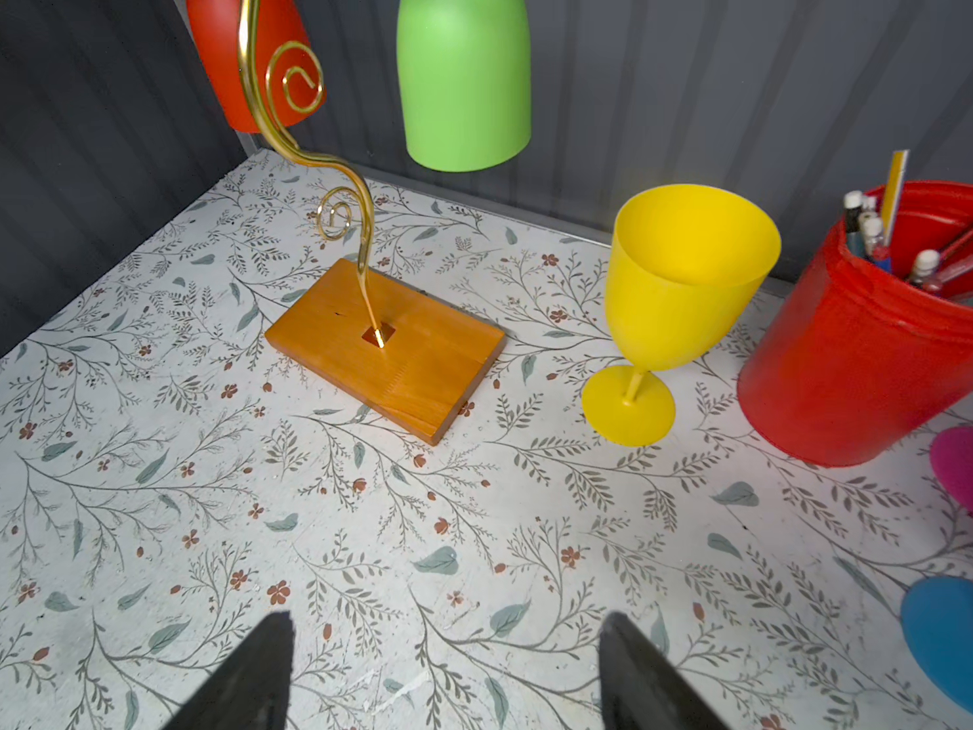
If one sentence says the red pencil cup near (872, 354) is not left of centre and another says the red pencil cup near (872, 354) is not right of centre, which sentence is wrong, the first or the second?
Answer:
The second
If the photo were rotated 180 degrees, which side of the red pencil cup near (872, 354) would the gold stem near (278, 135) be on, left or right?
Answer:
Right
